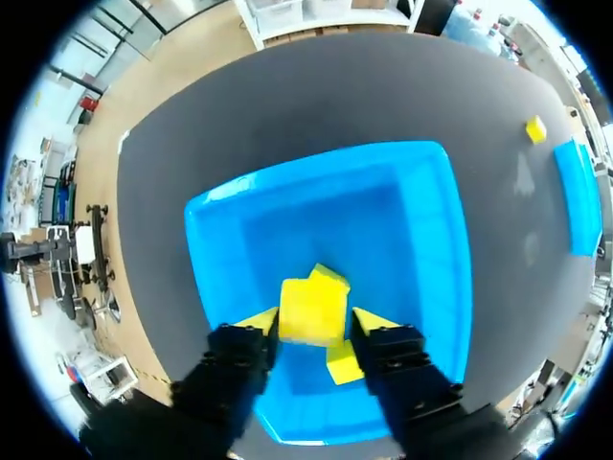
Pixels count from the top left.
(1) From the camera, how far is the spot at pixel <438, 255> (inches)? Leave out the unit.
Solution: 4.9
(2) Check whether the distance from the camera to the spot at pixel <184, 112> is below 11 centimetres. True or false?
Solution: False
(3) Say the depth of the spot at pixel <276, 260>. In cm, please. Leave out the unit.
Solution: 17.3
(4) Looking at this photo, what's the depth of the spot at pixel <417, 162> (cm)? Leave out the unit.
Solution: 11.0
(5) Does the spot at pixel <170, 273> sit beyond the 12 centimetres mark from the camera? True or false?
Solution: True
